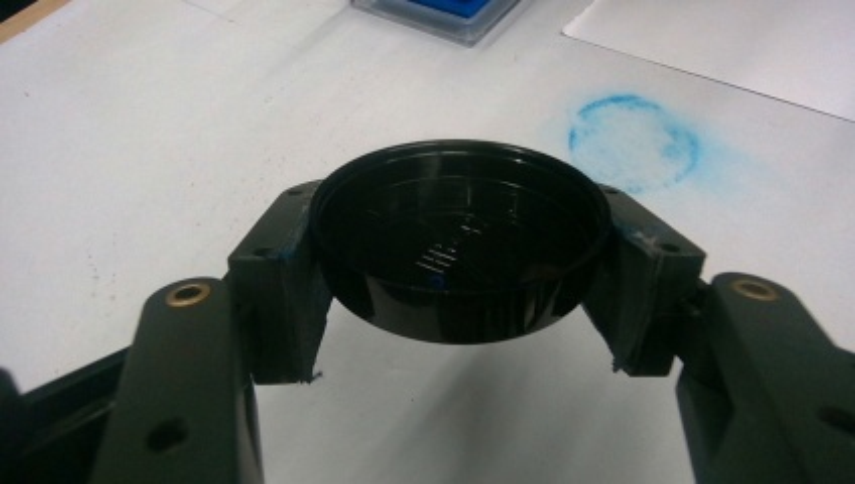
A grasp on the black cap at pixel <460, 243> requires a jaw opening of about 56 mm.
